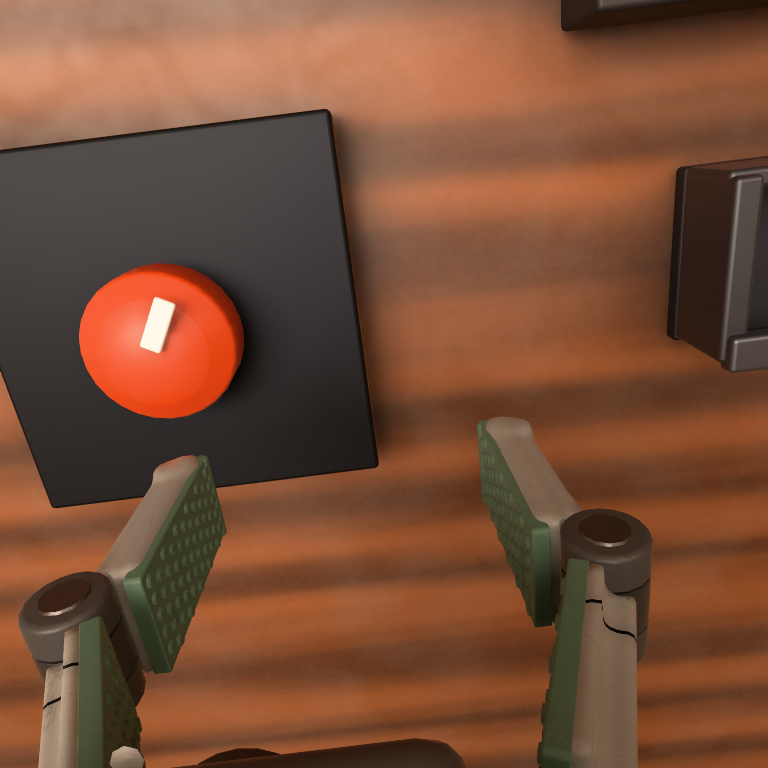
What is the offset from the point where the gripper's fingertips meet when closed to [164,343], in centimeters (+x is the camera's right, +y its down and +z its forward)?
(-6.3, -4.2, 4.3)

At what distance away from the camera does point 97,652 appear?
0.097 metres

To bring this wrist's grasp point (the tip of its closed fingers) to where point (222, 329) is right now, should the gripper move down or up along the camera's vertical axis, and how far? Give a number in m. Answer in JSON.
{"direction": "up", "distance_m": 0.047}

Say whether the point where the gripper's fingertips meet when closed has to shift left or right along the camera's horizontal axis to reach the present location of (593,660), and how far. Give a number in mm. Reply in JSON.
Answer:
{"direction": "right", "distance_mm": 39}

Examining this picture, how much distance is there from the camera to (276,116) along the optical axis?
0.668 feet

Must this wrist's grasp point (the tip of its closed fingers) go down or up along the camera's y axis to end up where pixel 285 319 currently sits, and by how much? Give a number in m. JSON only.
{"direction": "up", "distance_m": 0.053}

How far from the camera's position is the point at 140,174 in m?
0.208

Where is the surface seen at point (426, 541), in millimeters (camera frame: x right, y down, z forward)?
(21, 77, 296)

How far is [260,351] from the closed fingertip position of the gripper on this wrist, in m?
0.096

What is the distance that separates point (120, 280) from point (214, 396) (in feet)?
0.163

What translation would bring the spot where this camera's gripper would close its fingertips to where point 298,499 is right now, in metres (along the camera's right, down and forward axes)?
(-0.031, 0.026, 0.128)

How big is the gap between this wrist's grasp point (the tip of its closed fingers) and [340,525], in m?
0.141

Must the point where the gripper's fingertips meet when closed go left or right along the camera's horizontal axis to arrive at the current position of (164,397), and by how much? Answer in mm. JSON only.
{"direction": "left", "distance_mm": 66}

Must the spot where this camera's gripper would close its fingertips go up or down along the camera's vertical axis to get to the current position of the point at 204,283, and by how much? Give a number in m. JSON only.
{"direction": "up", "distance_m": 0.063}

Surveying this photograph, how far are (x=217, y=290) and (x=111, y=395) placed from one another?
53 mm

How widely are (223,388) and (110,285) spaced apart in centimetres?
5.0

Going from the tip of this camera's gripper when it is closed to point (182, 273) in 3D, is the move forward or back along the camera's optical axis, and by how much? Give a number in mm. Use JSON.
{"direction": "forward", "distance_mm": 51}

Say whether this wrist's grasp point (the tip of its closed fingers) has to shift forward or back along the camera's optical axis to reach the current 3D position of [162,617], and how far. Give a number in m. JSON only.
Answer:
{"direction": "back", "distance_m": 0.036}

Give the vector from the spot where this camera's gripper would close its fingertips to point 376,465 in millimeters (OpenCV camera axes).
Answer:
(6, 6, 99)

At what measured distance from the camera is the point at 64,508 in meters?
0.279
